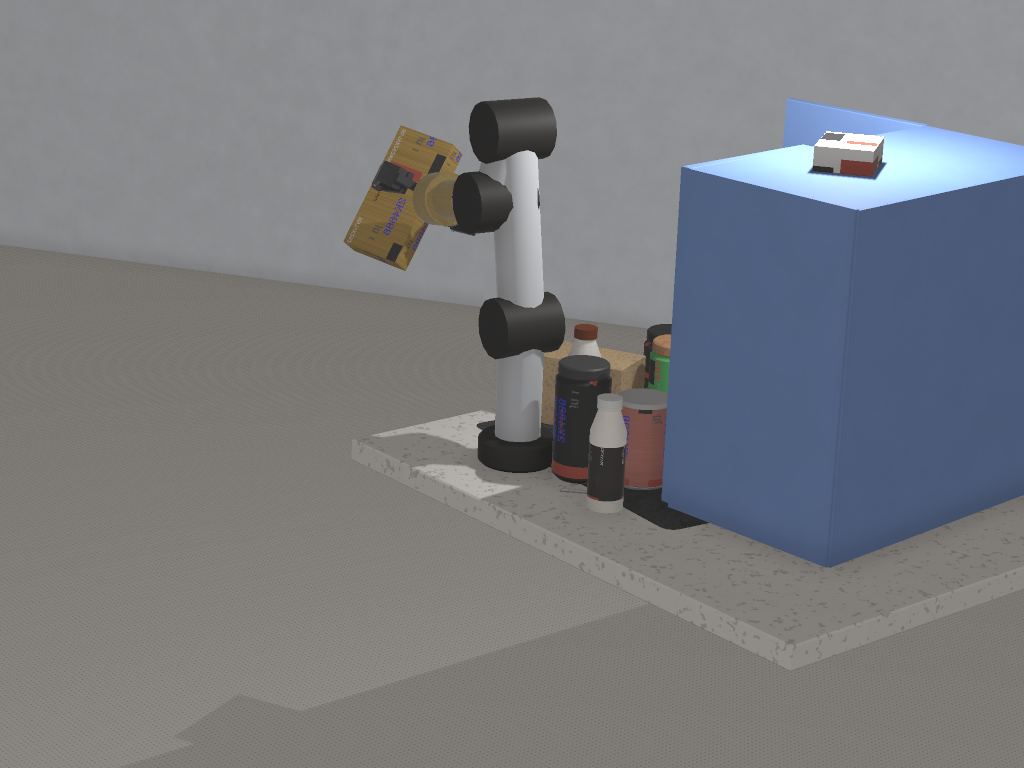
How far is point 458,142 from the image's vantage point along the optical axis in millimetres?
5779

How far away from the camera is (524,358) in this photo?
9.295 feet

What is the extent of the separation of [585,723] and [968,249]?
1.276 metres

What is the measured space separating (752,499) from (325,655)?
1.349m

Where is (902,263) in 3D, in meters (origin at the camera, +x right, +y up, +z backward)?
(0.434, 0.134, -2.551)

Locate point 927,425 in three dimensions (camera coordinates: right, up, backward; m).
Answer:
(0.482, -0.048, -2.666)

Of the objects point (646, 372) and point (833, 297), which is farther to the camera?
point (646, 372)

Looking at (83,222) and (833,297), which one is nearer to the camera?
(833,297)

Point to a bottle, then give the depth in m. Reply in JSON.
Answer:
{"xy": [607, 456], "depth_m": 2.717}

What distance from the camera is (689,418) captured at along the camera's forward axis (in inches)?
106.83

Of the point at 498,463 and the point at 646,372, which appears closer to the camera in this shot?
the point at 498,463

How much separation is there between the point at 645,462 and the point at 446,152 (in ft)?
1.785

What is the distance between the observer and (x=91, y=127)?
610.9 centimetres

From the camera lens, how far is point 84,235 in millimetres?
6209

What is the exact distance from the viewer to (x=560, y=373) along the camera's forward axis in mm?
2805

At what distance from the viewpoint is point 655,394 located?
2826 mm

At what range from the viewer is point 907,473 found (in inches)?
104.78

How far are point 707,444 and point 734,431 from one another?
48mm
